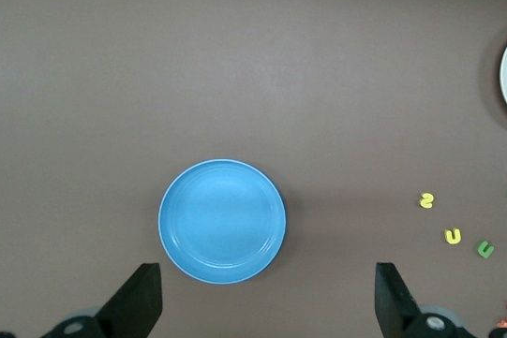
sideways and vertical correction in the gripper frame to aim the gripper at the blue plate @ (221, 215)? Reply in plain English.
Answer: Go 10.5 centimetres left and 10.8 centimetres down.
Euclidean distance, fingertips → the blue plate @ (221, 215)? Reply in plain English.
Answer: Something like 44.1 centimetres.
